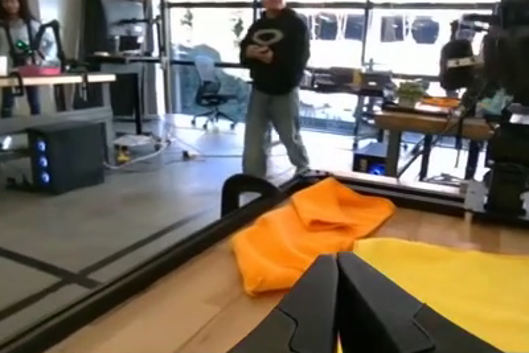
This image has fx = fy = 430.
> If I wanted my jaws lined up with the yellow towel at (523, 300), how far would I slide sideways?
right 9.5 in
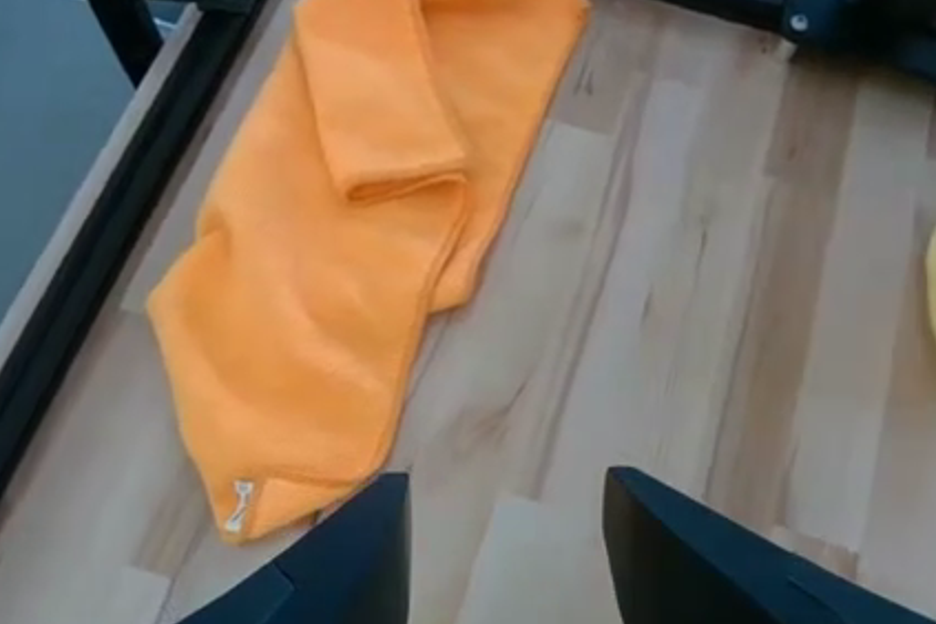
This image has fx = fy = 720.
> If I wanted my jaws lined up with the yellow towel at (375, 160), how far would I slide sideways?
left 1.8 in
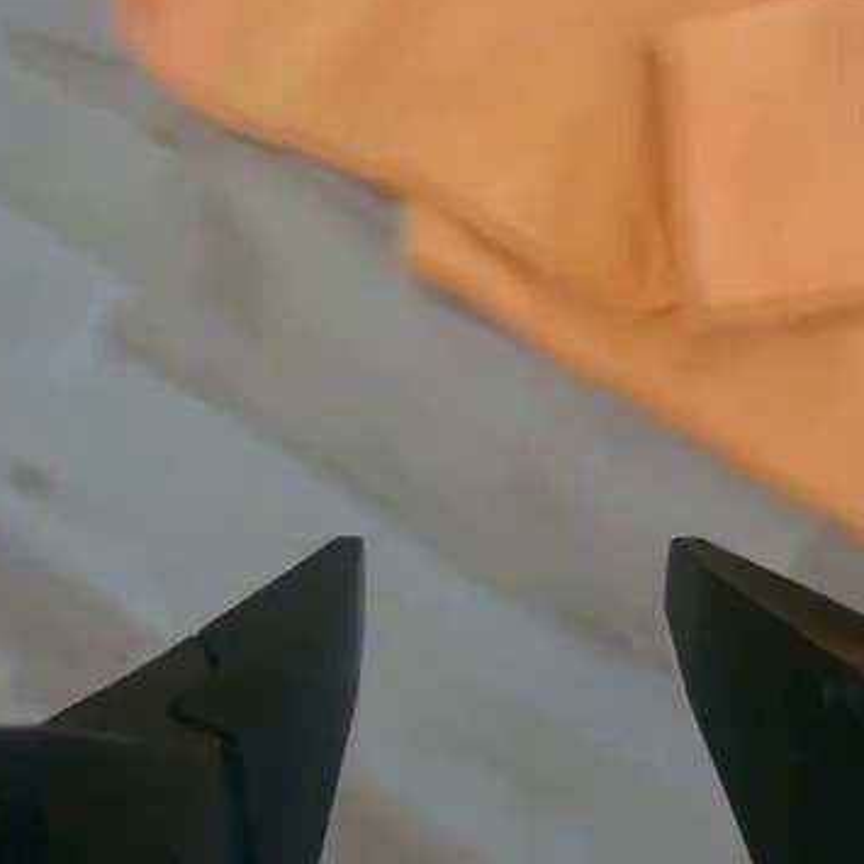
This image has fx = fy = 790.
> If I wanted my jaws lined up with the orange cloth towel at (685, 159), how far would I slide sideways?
right 1.9 in
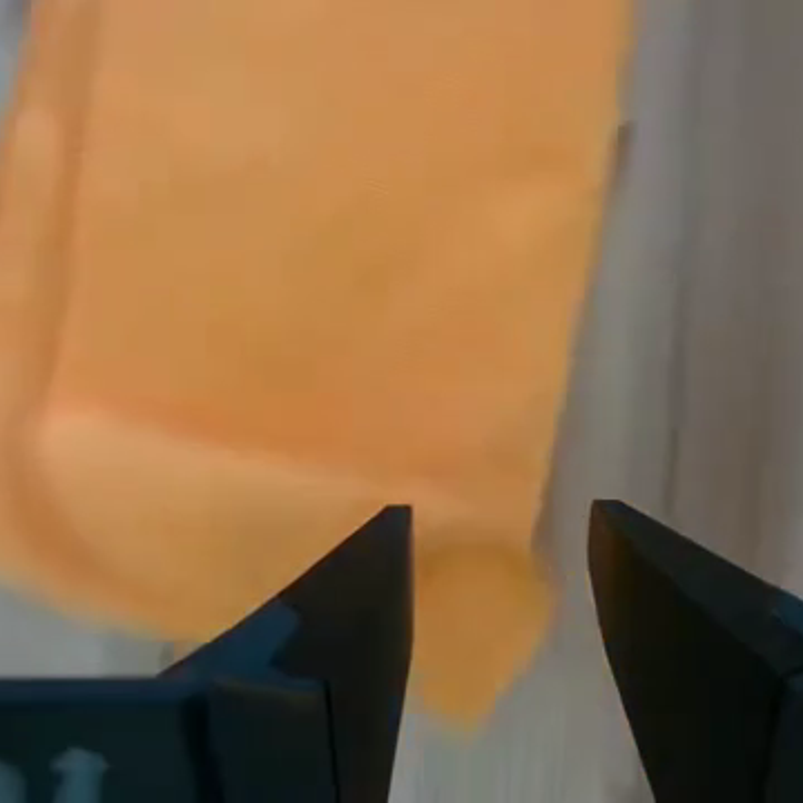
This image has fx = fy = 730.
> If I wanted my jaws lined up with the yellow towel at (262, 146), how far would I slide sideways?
left 2.1 in
